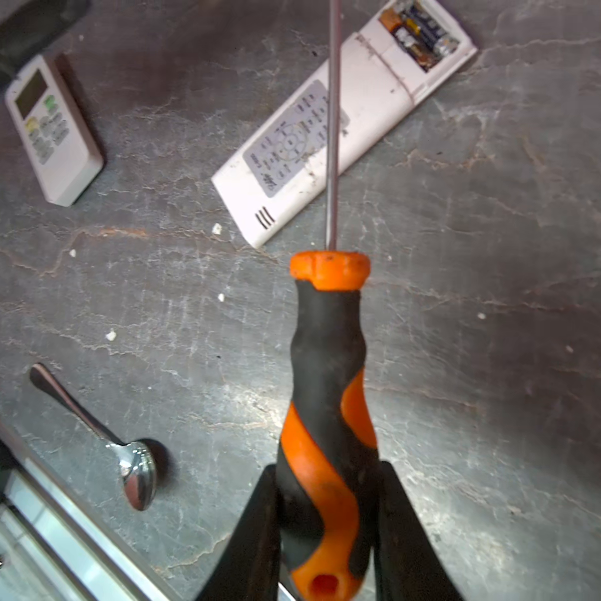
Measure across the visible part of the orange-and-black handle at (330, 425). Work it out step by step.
Real size ~ 2.0 cm
Opposite edges: (284, 425), (372, 425)
Apparent size = 372 - 284 = 88 px
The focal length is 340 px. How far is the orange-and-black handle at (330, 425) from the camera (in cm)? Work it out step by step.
Distance = focal length * real size / apparent size = 340 * 2.0 / 88 = 7.7 cm
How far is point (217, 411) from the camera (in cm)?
21.6
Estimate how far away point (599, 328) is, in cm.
15.0
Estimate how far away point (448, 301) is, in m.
0.173
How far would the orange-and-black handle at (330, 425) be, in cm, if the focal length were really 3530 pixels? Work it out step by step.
Distance = focal length * real size / apparent size = 3530 * 2.0 / 88 = 80.2 cm
